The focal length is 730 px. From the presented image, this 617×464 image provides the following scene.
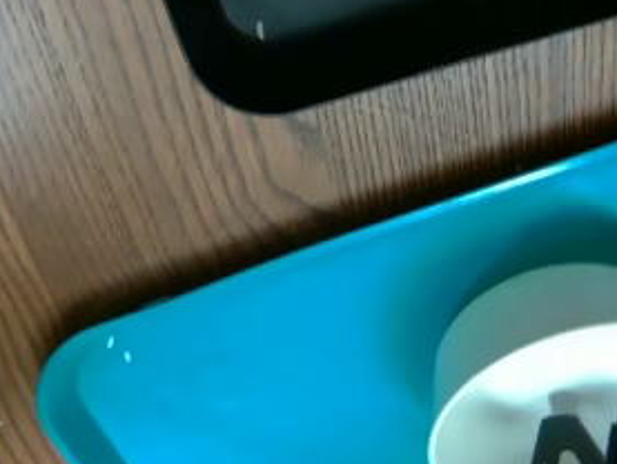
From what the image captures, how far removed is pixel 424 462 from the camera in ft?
1.18

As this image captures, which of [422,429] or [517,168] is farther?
[422,429]

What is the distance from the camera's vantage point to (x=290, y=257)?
0.28 meters

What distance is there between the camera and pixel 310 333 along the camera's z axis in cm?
31.1

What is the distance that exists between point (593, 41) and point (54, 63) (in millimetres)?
186

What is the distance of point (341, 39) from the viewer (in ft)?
0.78

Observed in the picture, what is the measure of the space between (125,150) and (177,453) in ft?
0.52

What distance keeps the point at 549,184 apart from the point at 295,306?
0.11 meters

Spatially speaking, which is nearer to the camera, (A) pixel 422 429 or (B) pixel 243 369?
(B) pixel 243 369

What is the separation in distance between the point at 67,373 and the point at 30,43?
143 millimetres

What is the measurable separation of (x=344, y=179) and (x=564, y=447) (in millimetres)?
142

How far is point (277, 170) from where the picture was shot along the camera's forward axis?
27.0 centimetres

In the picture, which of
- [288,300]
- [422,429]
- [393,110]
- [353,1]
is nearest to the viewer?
[353,1]

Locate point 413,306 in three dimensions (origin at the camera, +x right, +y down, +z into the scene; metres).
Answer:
(0.043, 0.031, 0.307)

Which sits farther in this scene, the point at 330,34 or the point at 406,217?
the point at 406,217

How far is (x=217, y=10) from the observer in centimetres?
22.8

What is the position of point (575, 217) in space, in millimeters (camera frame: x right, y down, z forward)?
(104, -6, 289)

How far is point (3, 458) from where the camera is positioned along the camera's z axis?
0.34 meters

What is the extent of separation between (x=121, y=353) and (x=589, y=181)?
0.20m

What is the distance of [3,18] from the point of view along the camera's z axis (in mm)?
230

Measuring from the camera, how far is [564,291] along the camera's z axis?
28.2 cm

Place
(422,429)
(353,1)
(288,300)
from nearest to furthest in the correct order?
(353,1), (288,300), (422,429)

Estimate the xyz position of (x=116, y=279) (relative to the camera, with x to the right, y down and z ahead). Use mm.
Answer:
(-78, 19, 291)
